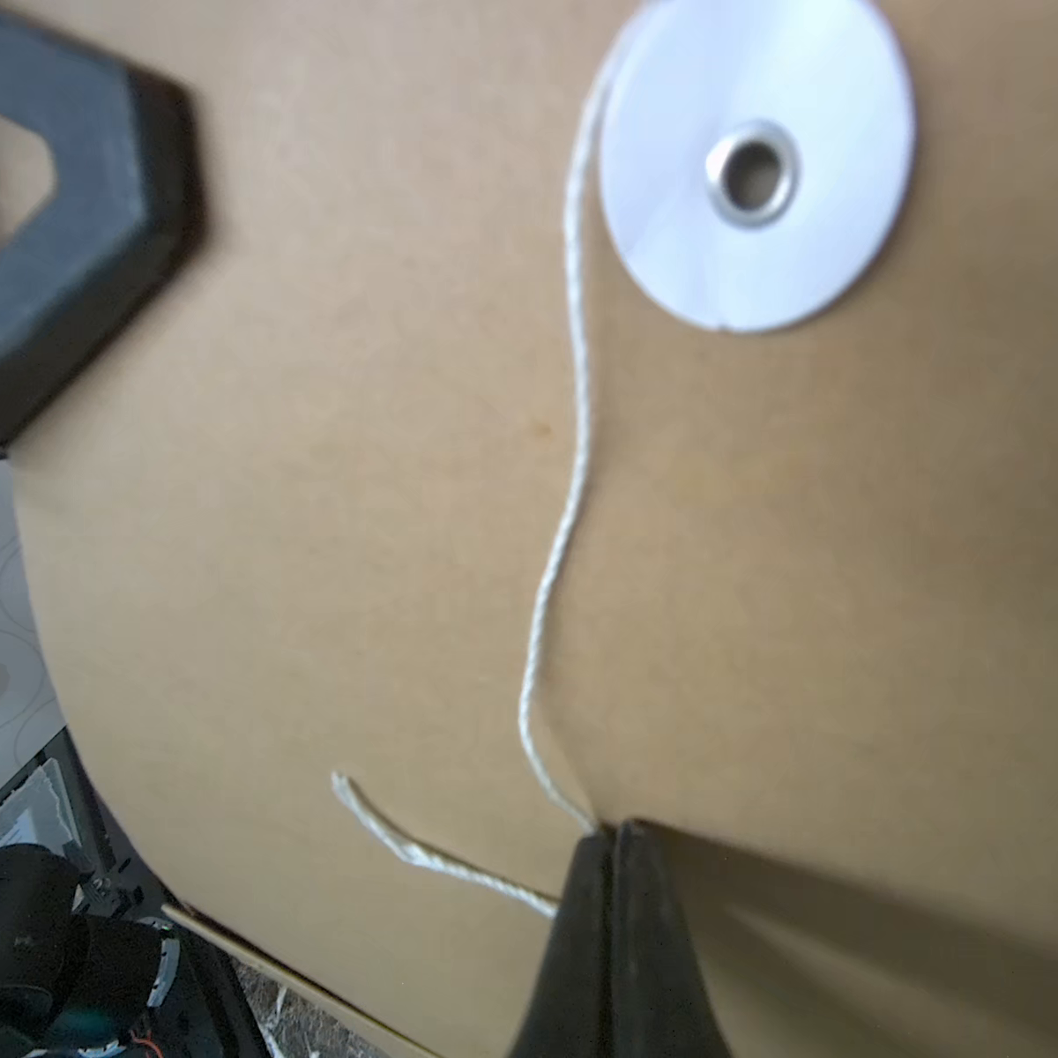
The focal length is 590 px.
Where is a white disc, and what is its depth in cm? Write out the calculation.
Location: (746, 82)
Endpoints: (600, 165), (910, 165)
Size in pixels = 910 - 600 = 310 px
Actual size ~ 2.6 cm
Depth = focal length * actual size / size in pixels = 590 * 2.6 / 310 = 4.9 cm
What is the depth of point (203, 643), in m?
0.10
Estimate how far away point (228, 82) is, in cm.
6.5
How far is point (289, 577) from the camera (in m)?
0.09
